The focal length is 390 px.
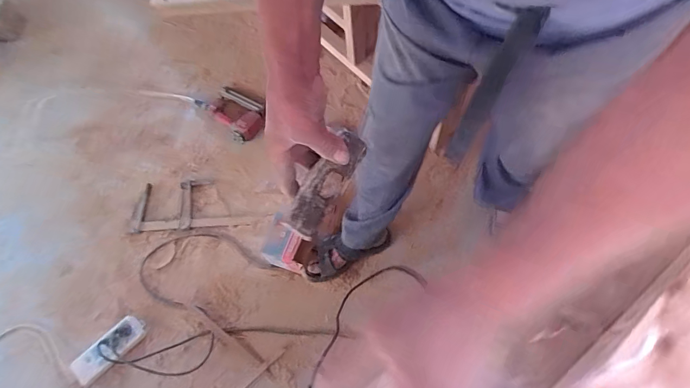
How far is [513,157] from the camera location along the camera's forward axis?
798mm

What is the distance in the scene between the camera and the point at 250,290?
1.148m

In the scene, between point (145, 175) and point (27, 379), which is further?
point (145, 175)

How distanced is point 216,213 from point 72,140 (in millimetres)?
570

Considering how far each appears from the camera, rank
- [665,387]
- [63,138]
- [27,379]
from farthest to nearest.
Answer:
[63,138] → [27,379] → [665,387]

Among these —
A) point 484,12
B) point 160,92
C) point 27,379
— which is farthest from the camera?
point 160,92

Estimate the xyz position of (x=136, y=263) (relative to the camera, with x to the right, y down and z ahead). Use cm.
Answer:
(-63.4, 21.2, 118.5)

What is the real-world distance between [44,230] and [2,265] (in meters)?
0.135

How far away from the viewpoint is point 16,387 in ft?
3.370

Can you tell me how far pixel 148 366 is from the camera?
1040 mm

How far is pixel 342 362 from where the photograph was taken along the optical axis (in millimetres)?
1014

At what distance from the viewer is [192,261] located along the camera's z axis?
3.912 feet

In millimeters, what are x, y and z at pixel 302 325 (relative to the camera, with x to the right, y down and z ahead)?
(-118, 370, 1091)

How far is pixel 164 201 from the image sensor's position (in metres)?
1.273

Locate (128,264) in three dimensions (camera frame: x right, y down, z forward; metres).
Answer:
(-0.674, 0.221, 1.215)

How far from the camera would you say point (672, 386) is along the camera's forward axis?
325 millimetres

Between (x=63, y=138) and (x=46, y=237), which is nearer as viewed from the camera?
(x=46, y=237)

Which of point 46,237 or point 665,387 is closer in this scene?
point 665,387

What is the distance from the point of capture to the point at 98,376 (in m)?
1.047

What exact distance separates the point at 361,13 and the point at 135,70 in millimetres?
846

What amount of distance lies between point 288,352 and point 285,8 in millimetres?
914

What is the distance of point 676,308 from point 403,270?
0.820m

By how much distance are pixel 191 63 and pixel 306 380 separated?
1149 mm
